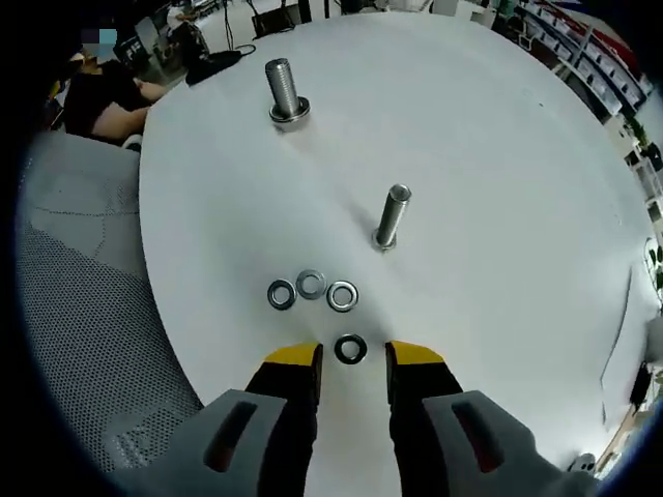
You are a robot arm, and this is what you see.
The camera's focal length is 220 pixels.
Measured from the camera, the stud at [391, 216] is 102 millimeters away.
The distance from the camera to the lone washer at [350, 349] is 127 millimeters.
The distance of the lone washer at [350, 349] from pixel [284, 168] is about 145 millimeters.
